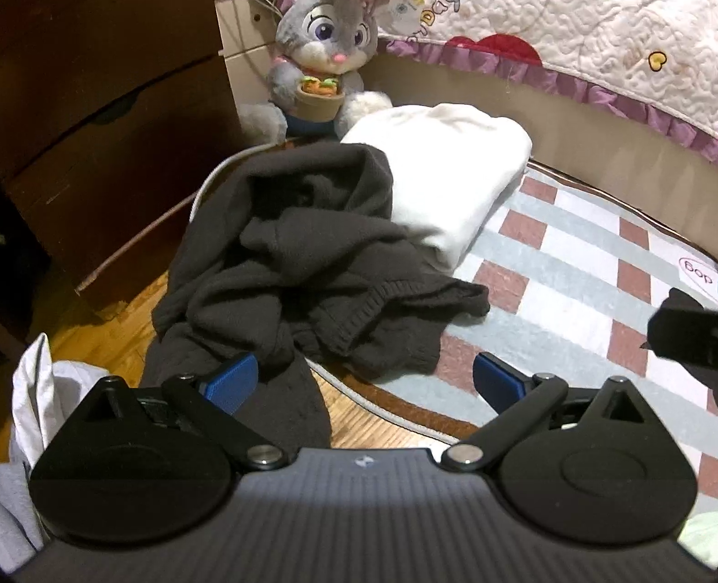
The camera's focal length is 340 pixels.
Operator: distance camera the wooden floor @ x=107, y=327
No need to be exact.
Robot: 0.41 meters
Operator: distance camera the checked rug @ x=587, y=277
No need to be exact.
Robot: 0.41 meters
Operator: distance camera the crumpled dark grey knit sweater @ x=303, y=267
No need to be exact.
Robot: 0.30 meters
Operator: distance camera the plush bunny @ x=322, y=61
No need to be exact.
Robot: 0.51 meters
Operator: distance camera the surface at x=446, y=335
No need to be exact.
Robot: 0.38 meters
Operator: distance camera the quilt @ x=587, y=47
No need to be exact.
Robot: 0.37 meters
